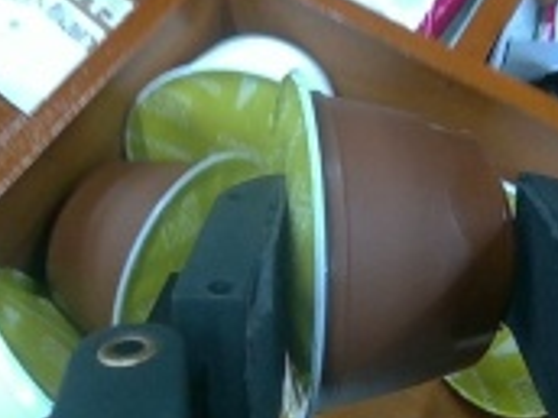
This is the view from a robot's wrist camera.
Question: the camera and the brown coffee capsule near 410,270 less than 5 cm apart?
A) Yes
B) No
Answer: B

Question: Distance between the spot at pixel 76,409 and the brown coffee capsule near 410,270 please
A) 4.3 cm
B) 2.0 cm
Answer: A

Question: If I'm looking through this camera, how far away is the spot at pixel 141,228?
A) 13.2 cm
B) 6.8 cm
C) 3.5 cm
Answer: A

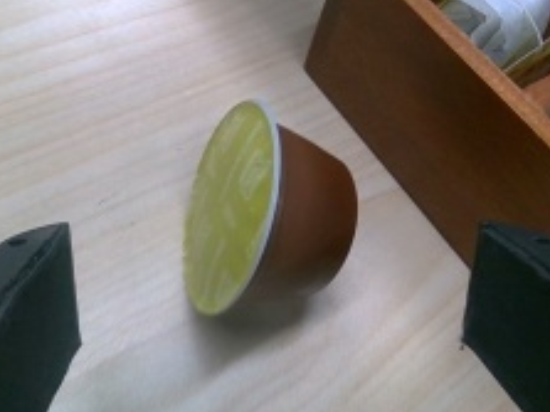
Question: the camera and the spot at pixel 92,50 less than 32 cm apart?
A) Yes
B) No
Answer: A

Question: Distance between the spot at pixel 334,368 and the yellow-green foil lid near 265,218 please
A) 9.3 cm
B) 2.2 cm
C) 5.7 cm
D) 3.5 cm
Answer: C

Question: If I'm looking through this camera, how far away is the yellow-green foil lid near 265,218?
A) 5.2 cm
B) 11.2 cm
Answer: B

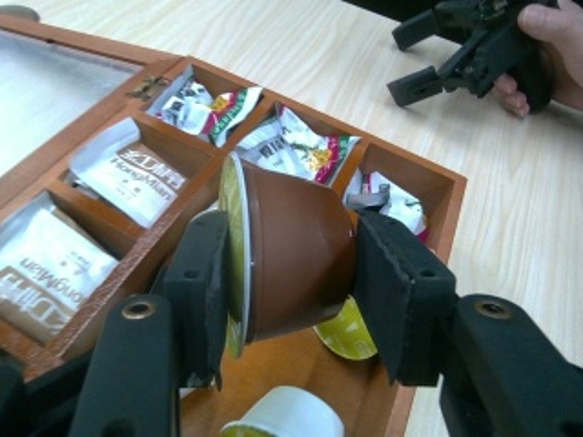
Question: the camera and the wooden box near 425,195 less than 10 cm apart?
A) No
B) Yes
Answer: A

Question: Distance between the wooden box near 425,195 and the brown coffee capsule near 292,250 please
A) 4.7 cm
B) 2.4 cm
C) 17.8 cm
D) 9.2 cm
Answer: C

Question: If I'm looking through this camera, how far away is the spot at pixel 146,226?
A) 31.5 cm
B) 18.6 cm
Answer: B

